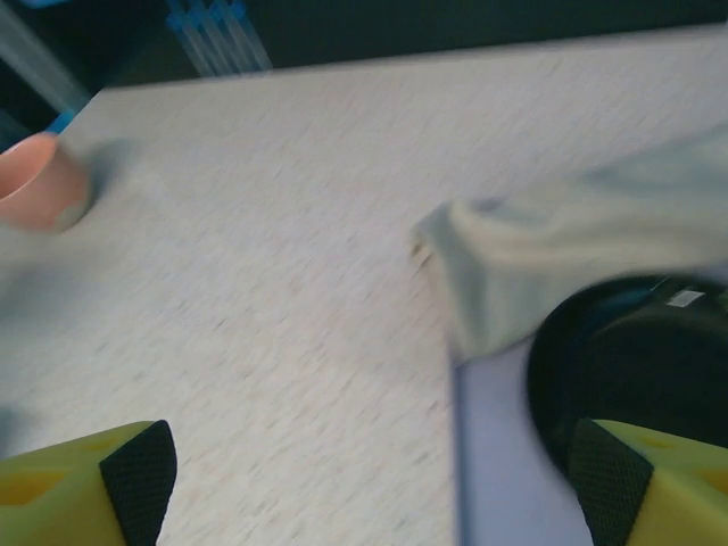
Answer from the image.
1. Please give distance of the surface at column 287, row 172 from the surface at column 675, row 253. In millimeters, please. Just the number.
350
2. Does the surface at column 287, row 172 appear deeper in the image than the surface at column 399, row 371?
yep
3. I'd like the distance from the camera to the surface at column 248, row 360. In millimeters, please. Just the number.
351
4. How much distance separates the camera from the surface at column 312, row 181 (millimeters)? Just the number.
447
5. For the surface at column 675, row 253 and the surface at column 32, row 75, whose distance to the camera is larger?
surface at column 32, row 75
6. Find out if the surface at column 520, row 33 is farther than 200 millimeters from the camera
yep
